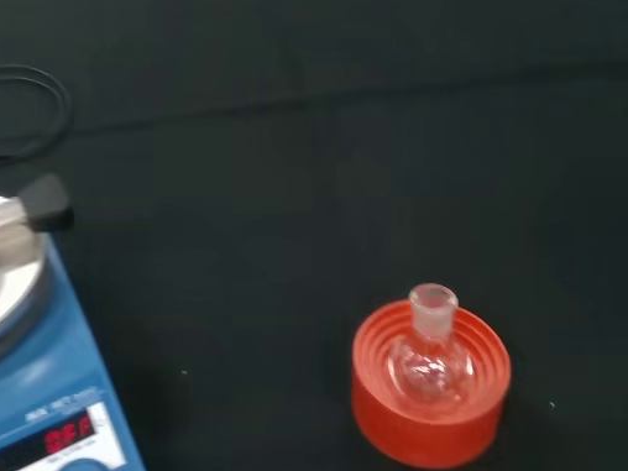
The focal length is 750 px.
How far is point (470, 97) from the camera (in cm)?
74.8
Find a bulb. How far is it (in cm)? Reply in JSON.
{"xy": [432, 369], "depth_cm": 46.4}
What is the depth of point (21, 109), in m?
0.77
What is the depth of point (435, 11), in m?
0.87
